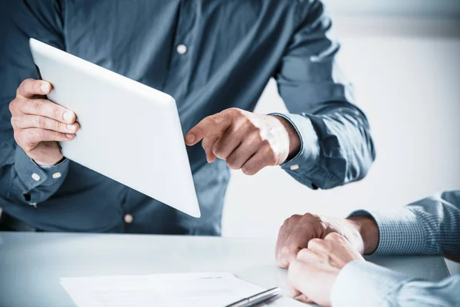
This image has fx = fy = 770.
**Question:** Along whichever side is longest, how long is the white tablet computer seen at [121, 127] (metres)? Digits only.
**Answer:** 0.260

